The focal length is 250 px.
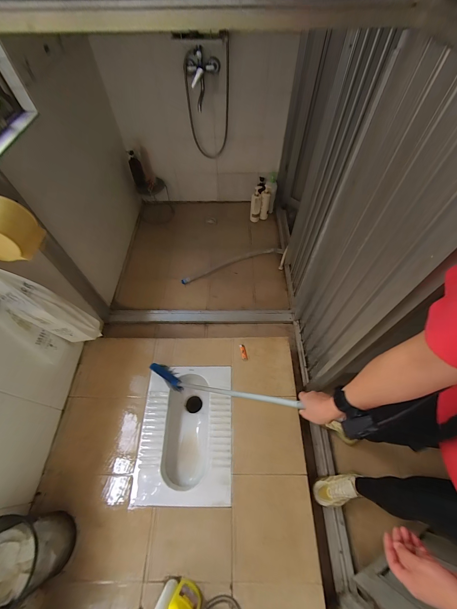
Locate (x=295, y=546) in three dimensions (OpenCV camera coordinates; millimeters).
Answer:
(229, 831, 852)

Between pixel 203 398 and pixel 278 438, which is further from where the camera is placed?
pixel 203 398

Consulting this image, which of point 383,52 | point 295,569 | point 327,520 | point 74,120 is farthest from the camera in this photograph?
point 74,120

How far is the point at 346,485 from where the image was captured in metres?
0.934

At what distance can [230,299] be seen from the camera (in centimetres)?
158.7

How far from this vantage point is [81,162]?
166.1cm

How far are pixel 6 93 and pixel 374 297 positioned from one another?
1.420 metres

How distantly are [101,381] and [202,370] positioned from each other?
46.0cm

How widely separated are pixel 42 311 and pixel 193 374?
644 millimetres

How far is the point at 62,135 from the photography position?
58.36 inches

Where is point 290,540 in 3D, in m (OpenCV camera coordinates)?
(0.216, 0.820, 0.862)

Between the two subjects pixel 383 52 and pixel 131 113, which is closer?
pixel 383 52

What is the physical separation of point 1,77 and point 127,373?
3.886 ft

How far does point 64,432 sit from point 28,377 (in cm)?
30.9

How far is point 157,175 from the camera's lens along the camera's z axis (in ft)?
5.800

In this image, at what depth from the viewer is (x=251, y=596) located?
30.70 inches

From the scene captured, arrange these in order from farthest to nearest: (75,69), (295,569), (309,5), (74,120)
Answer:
1. (74,120)
2. (75,69)
3. (295,569)
4. (309,5)

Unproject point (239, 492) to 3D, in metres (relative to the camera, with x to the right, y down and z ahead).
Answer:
(0.041, 0.706, 0.934)

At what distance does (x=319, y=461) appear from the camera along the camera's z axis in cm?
104.8

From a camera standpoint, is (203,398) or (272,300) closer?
(203,398)

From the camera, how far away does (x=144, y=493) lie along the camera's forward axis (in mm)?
911

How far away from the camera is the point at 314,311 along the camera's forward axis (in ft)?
3.751

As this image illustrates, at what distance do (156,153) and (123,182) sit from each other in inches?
14.32
